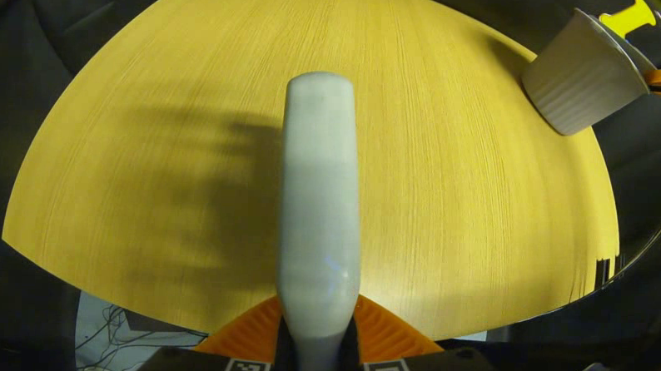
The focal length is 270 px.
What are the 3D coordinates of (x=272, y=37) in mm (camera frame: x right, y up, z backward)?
(-76, 229, -306)

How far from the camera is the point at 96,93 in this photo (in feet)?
0.713

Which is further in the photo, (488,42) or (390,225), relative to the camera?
(488,42)

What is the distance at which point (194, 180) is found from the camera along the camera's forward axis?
0.216 metres

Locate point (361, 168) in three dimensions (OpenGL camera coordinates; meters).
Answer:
(0.031, 0.019, -0.261)

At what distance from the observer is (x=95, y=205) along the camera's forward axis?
0.597 feet

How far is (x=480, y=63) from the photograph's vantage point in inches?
15.88

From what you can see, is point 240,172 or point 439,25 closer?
point 240,172

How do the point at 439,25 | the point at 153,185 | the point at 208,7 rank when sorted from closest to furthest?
the point at 153,185
the point at 208,7
the point at 439,25

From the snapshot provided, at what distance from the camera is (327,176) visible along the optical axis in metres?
0.117

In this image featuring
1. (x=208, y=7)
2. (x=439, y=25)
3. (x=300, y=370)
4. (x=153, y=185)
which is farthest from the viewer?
(x=439, y=25)

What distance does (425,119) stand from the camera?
0.304 meters

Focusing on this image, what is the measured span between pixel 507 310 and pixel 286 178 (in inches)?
12.66

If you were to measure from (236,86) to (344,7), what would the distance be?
29.6 cm

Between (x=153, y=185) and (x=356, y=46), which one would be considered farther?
(x=356, y=46)

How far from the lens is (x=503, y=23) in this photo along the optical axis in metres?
0.484

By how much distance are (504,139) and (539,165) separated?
0.091 metres

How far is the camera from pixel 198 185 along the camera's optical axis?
0.216 metres

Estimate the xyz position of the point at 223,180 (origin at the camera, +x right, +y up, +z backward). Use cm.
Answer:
(-9.5, 0.5, -22.3)

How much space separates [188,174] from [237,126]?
0.072 m

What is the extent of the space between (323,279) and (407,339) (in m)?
0.048

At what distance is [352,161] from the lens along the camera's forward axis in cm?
12.3

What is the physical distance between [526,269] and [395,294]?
20.4 cm
